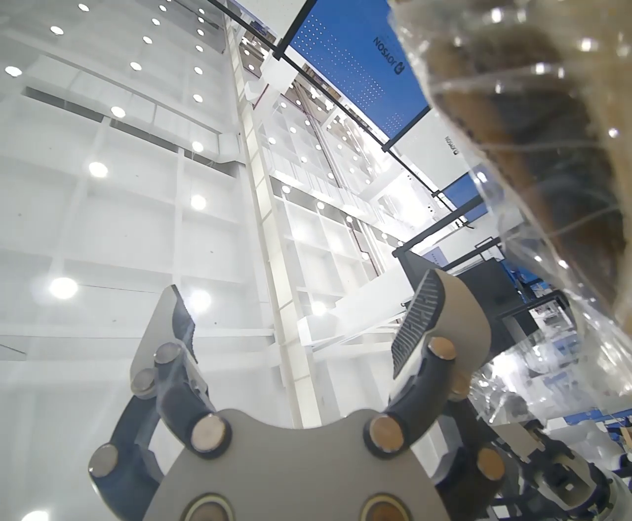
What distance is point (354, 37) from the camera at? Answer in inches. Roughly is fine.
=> 64
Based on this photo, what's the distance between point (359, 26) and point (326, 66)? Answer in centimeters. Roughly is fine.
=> 34
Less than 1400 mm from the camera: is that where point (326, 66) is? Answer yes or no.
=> No
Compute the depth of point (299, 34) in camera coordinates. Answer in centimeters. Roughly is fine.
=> 157
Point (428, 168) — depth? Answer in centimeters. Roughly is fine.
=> 266
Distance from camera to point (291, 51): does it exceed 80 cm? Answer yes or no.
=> Yes
